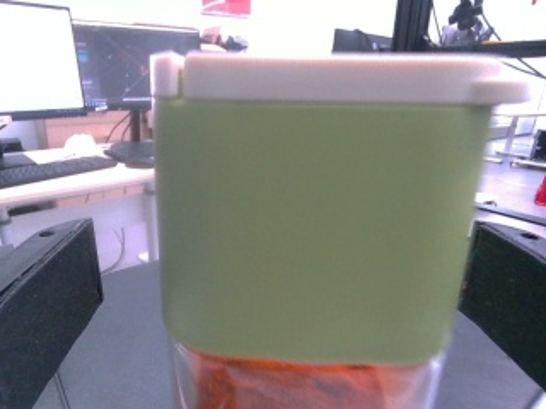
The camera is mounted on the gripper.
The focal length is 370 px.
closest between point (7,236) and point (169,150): point (169,150)
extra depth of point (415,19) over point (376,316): 113 cm
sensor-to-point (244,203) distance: 5 cm
